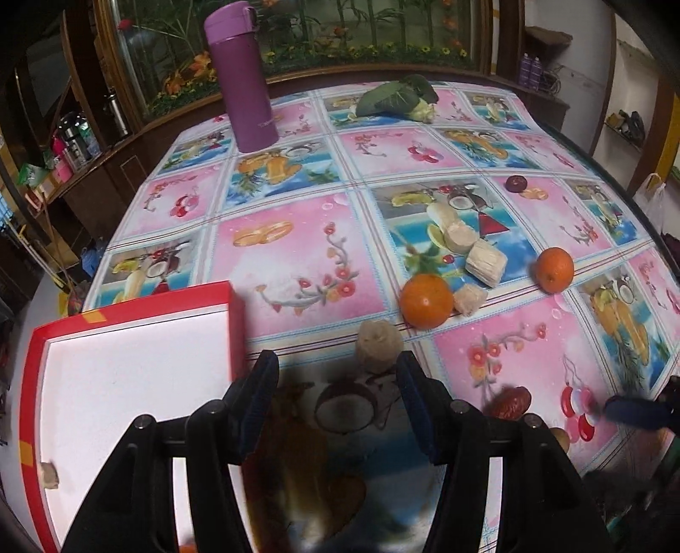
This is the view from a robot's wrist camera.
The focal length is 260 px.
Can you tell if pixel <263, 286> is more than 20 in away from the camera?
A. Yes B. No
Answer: B.
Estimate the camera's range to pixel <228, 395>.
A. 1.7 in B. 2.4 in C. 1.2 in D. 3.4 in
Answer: D.
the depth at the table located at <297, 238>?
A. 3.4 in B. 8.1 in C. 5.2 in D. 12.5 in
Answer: B.
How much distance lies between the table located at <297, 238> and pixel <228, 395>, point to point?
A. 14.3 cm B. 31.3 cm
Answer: A.
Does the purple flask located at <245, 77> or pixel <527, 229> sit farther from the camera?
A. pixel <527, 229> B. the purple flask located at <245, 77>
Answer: B.
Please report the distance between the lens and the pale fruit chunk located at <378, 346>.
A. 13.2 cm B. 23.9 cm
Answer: A.
